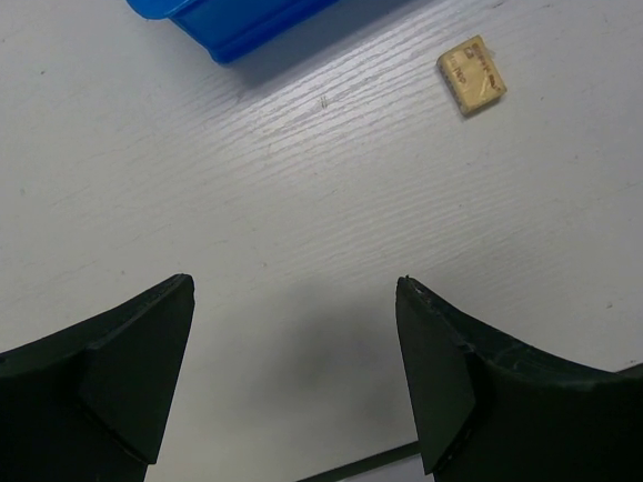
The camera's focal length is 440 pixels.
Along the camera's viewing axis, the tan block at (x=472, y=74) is 22 cm out.
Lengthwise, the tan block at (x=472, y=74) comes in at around 3 cm.
